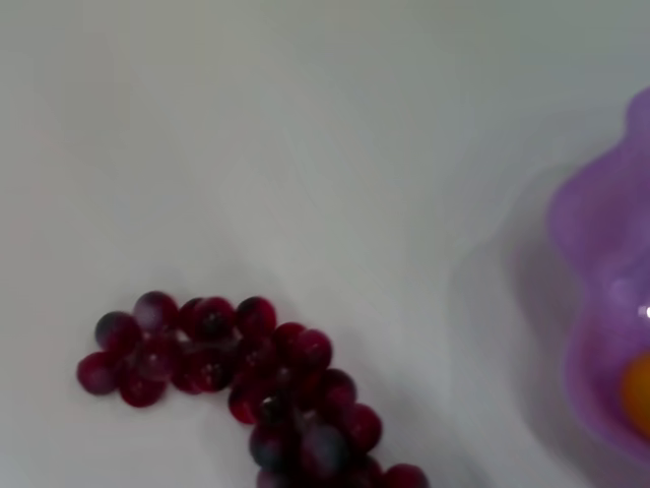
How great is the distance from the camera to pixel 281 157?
31.8cm

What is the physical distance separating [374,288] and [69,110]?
182 mm

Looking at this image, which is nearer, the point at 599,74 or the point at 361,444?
the point at 361,444

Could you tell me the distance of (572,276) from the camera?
0.983 feet

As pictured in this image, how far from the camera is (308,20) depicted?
13.42 inches

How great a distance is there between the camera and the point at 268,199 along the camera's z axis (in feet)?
1.020

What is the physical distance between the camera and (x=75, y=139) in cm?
31.8

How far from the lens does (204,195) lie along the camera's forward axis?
31.1cm

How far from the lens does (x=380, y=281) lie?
29.8 cm

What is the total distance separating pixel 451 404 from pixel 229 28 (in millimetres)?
225

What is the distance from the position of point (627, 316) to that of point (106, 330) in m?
0.232

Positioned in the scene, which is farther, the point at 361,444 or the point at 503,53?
the point at 503,53

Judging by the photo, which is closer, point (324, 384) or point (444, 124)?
point (324, 384)

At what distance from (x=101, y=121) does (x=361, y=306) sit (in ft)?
0.538

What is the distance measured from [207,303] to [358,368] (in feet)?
0.245

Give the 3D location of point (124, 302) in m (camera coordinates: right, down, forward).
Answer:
(-0.092, 0.026, 0.295)

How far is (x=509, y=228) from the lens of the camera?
0.308m

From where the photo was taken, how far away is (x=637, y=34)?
0.347 meters

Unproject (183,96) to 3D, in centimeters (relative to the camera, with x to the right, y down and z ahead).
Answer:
(-7.1, -7.9, 32.6)

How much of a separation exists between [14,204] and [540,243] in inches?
10.25

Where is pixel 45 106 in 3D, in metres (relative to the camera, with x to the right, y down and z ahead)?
(-0.141, -0.073, 0.323)
